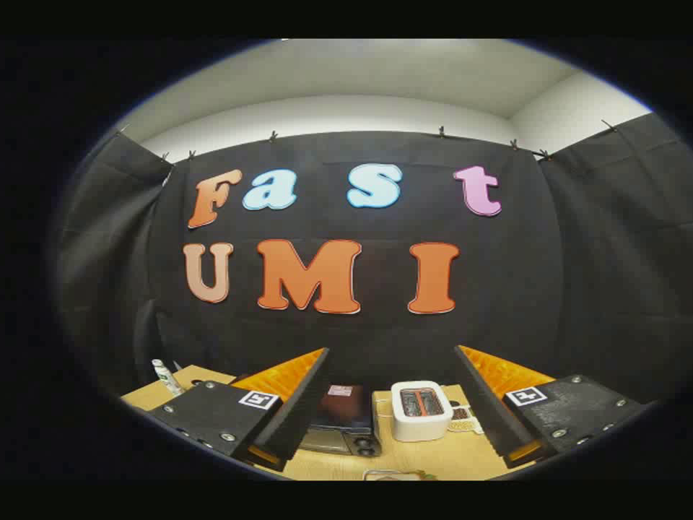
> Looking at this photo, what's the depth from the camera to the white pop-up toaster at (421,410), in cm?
It's about 40.5 cm away.
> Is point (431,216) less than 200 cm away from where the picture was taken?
Yes
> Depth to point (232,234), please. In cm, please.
Point (232,234) sits about 93.6 cm away.
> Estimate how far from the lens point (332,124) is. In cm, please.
Depth: 139.4 cm.
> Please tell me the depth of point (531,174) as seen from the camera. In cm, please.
81.8 cm from the camera.
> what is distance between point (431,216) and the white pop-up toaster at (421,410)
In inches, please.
Looks like 29.3 in.
